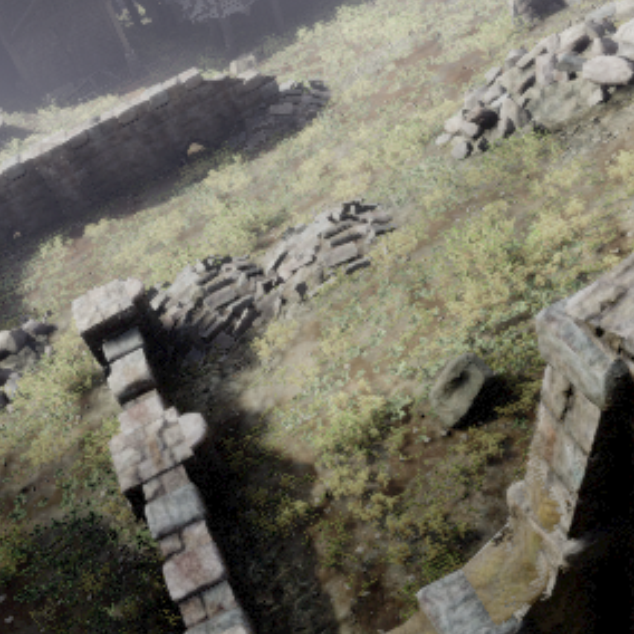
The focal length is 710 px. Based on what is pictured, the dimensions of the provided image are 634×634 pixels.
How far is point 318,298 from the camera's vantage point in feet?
50.5

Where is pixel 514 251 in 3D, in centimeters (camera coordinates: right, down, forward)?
(340, -113, 1383)

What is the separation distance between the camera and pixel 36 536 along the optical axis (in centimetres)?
1233

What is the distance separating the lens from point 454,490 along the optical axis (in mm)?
10464

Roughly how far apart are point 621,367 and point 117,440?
342 inches

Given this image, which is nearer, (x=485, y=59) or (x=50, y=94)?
(x=485, y=59)

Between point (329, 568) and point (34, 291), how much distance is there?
13649mm

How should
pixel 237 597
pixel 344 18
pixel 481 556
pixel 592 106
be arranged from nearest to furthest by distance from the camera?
pixel 481 556 → pixel 237 597 → pixel 592 106 → pixel 344 18

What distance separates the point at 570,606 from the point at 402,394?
550 centimetres

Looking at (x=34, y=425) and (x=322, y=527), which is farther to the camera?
(x=34, y=425)

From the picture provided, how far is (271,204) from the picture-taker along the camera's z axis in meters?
20.2

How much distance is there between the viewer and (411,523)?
10.2 m

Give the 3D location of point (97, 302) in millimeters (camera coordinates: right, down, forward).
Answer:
(-4804, -299, 14895)

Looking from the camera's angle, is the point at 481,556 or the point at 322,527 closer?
the point at 481,556

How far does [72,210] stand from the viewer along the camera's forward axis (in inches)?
900

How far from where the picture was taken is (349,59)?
26.7m

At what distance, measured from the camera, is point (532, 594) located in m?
6.69

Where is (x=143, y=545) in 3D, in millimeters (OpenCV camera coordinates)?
(-2956, 3887, 11551)

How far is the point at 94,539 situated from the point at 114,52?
30842 mm

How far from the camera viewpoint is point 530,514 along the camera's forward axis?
21.3 feet

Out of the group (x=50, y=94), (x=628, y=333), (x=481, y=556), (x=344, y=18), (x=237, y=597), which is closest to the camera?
(x=628, y=333)

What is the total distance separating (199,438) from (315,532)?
2312mm

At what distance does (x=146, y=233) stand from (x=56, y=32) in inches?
770
